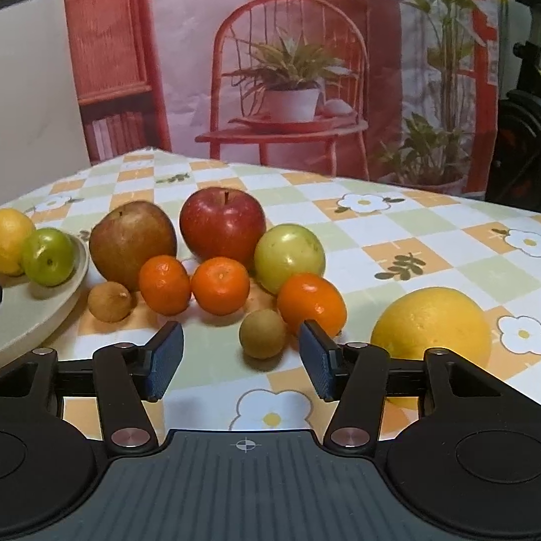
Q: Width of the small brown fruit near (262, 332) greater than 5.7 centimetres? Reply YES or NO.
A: NO
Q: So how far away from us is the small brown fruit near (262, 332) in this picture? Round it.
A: 20 centimetres
